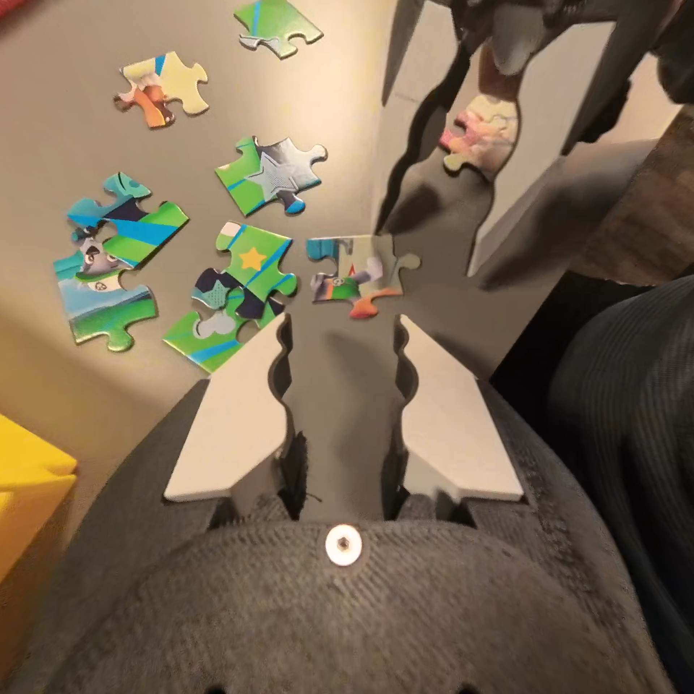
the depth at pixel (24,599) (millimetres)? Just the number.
136
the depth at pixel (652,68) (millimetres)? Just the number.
250
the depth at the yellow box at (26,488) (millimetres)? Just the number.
105
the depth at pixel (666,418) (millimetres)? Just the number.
178
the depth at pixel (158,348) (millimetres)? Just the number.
168
